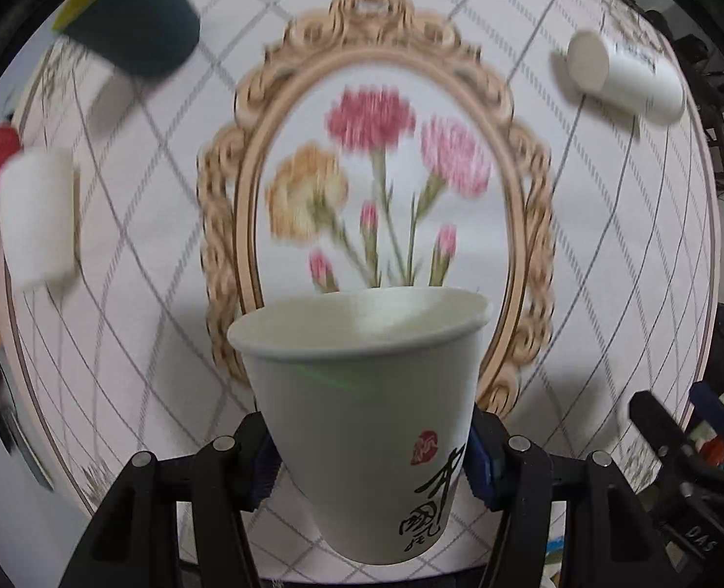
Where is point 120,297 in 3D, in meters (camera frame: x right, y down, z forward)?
(-0.162, 0.001, 0.153)

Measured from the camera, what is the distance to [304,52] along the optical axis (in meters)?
0.137

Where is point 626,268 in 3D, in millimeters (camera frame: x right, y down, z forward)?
(202, -22, 162)

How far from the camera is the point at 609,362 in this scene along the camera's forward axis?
172 mm

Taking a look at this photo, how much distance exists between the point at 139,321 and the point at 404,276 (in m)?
0.170

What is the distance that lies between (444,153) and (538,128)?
0.074 meters

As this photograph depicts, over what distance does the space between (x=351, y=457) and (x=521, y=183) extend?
0.555 ft

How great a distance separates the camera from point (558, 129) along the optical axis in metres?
0.147

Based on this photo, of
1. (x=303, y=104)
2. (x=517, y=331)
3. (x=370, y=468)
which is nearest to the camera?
(x=370, y=468)

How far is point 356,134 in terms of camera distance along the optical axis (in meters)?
0.146

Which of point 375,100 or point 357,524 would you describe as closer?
point 357,524

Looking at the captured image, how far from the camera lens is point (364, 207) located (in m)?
0.152

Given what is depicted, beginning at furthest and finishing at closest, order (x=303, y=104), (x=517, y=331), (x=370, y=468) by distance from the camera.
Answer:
(x=517, y=331) → (x=303, y=104) → (x=370, y=468)

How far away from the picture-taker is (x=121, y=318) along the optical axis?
15.5 centimetres

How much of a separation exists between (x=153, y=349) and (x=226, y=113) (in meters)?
0.154

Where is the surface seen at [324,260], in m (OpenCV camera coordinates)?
(-0.019, -0.018, 0.155)

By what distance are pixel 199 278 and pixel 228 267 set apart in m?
0.021

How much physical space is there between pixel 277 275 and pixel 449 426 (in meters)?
0.120

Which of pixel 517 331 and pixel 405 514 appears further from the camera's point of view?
pixel 517 331

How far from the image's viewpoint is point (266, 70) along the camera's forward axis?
13.8 centimetres

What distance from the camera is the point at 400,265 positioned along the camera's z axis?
156mm

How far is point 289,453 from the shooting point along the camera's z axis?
0.068m

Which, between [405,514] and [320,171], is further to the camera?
[320,171]
